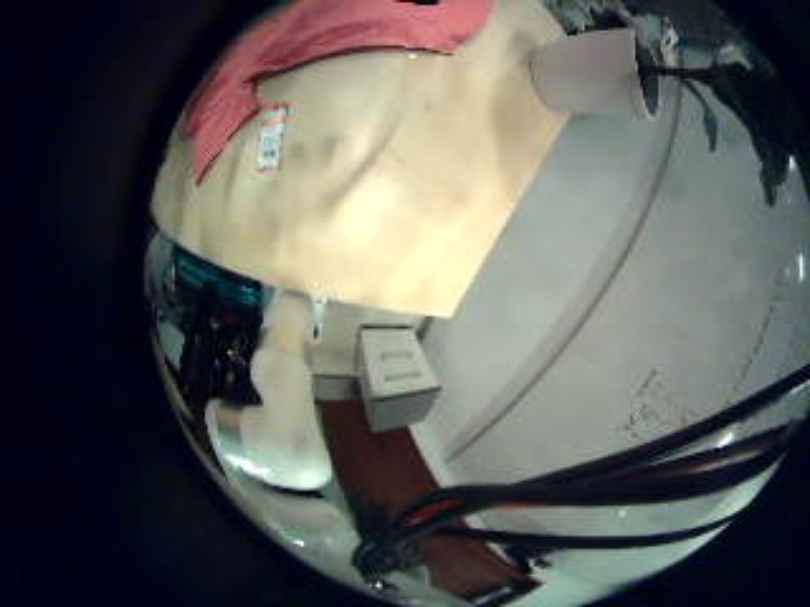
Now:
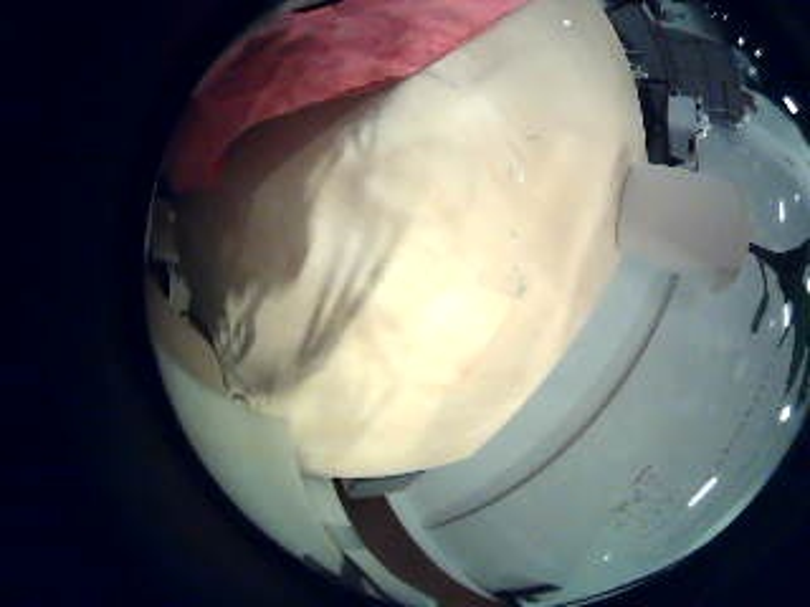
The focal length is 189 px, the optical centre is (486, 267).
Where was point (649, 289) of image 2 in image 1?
[632, 191]
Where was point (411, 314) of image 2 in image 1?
[364, 114]
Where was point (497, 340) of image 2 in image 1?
[421, 145]
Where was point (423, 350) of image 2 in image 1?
[371, 137]
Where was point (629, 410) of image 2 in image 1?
[621, 310]
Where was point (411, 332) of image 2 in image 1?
[364, 124]
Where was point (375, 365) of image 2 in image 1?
[346, 142]
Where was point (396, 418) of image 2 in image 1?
[356, 198]
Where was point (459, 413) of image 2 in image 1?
[408, 219]
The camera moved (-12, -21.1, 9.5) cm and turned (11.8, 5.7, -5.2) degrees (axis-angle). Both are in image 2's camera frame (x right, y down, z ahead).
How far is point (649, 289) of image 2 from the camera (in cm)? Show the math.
Match in image 1: (632, 191)
Lens distortion: too large to triangulate
Depth ≈ 62.0 cm
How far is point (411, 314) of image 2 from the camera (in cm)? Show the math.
Match in image 1: (364, 114)
Lens distortion: too large to triangulate
Depth ≈ 11.0 cm
